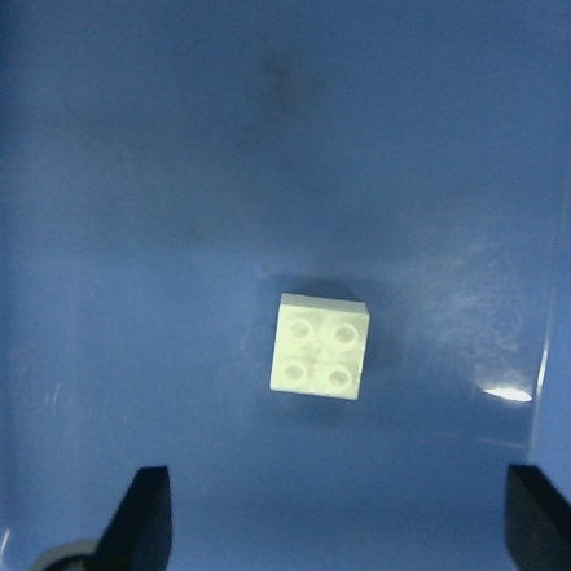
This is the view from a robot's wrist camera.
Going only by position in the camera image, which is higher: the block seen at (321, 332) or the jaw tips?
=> the block seen at (321, 332)
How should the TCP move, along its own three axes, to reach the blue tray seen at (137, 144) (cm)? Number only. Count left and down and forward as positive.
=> [7.1, -9.4, 7.3]
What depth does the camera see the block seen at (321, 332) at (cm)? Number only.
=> 21.3
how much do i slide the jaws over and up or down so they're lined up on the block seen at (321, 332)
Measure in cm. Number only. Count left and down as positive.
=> [0.3, -2.7]
